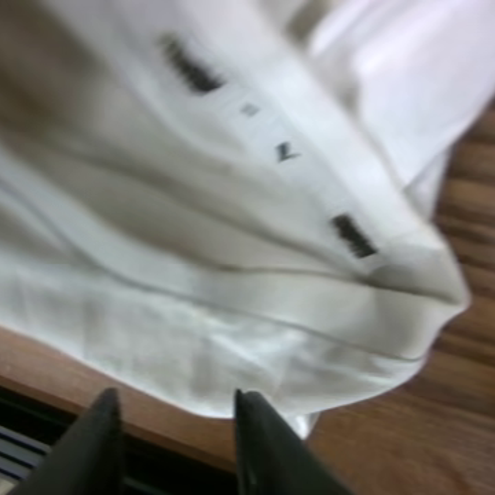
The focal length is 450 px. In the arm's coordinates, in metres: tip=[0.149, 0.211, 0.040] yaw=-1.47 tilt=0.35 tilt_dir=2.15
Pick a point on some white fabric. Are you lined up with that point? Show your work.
White fabric: pixel (14, 164)
Going straight down, the gripper lands at: (238, 278)
Gap right in the picture ≈ -0.072 m
Gap up in the picture ≈ 0.026 m
Picture right, in the arm's axes = (cos(yaw), sin(yaw)) = (cos(-1.47), sin(-1.47)) = (0.101, -0.995)
Picture up, in the arm's axes = (-sin(yaw), cos(yaw)) = (0.995, 0.101)
Move = gap right × picture right + gap up × picture up = -0.072 × (0.101, -0.995) + 0.026 × (0.995, 0.101) = (0.019, 0.074) m
New position = tip + move = (0.149, 0.211) + (0.019, 0.074) = (0.168, 0.285) m
Distance to move = √(0.019² + 0.074²) = 0.076 m
Lined up (within 0.02 m)? 0.076 ≥ 0.02, so no
